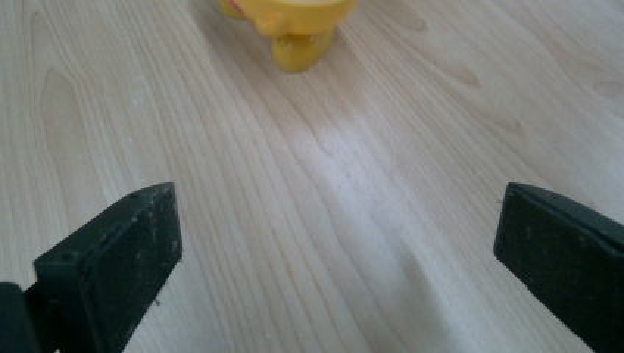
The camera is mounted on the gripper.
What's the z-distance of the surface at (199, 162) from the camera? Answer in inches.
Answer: 6.9 in.
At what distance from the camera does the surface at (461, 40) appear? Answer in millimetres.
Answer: 194 mm.
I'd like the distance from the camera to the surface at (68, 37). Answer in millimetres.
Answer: 219 mm.
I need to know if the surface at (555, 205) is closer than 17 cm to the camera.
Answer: Yes.
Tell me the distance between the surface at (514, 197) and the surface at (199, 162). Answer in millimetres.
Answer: 148 mm.
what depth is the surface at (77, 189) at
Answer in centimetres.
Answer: 17.6 cm.
